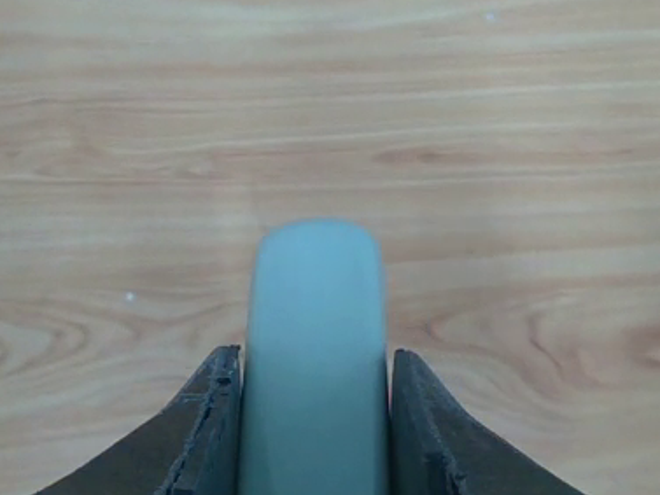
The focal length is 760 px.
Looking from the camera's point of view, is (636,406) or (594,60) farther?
(594,60)

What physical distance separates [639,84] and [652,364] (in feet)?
0.380

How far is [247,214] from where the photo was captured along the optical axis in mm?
288

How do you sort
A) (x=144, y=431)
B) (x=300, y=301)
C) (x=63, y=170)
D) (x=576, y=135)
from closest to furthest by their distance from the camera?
(x=144, y=431)
(x=300, y=301)
(x=63, y=170)
(x=576, y=135)

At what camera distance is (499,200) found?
29.9 cm

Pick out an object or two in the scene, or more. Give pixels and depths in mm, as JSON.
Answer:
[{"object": "grey stapler", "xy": [315, 271], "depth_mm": 140}]

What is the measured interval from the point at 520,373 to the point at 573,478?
0.043m

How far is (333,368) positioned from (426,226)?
0.555 feet

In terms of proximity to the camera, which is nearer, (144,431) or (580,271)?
(144,431)

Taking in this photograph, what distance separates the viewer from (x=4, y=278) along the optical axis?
274mm

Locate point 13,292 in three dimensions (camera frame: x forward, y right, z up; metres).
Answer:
(0.273, -0.115, -0.017)

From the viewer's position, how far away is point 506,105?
309mm

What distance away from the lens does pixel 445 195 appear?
29.8 centimetres

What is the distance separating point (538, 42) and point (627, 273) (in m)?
0.102

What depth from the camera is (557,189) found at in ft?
0.993

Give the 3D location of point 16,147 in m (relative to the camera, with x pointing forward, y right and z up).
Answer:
(0.285, -0.118, 0.037)

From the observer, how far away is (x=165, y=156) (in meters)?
0.290

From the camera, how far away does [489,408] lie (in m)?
0.281
